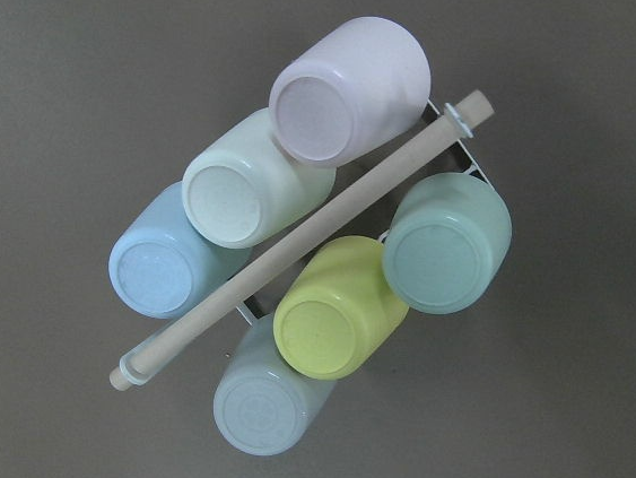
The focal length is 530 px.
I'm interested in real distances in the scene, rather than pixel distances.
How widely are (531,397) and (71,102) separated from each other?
1.523 ft

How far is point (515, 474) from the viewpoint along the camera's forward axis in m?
0.44

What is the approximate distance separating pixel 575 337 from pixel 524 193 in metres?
0.12

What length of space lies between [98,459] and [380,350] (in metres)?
0.31

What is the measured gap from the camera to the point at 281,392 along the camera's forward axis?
298 millimetres

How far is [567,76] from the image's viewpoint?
385mm

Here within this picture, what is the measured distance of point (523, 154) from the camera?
400mm

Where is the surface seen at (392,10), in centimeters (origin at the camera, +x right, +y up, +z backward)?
(5.7, 17.3, -40.0)

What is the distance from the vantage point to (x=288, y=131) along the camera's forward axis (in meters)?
0.28

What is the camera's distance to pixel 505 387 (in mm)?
433

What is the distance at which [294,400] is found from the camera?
0.976 feet

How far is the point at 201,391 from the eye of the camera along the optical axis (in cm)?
48.9

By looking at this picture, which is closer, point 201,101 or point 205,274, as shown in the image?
point 205,274

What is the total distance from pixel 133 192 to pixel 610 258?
39.7 centimetres

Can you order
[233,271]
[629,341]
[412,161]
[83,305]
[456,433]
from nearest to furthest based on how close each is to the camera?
1. [412,161]
2. [233,271]
3. [629,341]
4. [456,433]
5. [83,305]

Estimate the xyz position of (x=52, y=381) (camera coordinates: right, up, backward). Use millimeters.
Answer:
(-259, -139, -518)

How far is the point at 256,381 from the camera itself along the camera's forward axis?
300 mm

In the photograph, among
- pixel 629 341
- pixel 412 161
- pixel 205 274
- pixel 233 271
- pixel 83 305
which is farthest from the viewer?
pixel 83 305

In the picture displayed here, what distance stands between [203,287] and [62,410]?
12.60 inches

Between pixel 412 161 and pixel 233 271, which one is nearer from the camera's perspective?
pixel 412 161

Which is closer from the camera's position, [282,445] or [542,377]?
[282,445]

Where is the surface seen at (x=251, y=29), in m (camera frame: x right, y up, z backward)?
(-0.053, 0.166, -0.423)

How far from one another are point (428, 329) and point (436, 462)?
0.406 ft
